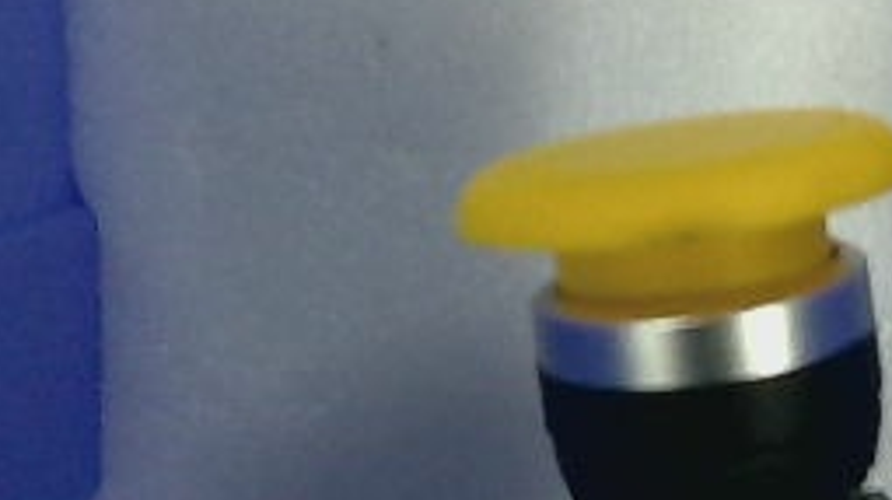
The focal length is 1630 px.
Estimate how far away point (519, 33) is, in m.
0.192
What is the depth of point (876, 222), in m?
0.196
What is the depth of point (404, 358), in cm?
19.6
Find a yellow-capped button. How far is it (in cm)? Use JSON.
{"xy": [669, 218], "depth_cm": 14.0}
